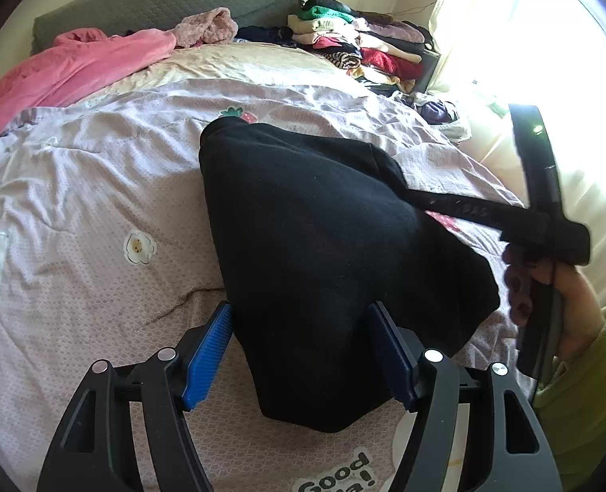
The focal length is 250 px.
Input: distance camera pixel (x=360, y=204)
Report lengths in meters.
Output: 0.151
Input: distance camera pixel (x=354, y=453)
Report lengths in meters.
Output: 0.102
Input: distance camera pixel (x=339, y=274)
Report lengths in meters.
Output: 0.123
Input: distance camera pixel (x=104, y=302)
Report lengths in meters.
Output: 0.128
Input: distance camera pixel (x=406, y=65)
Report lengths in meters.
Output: 1.242
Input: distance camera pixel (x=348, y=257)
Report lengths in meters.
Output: 0.129
